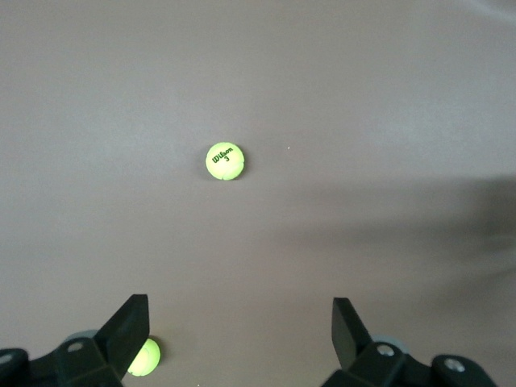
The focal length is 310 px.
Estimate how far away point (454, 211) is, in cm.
62.3
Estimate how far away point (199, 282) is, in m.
0.633
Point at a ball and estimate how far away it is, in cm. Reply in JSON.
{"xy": [224, 157], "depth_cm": 54.5}
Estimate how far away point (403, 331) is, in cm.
65.0
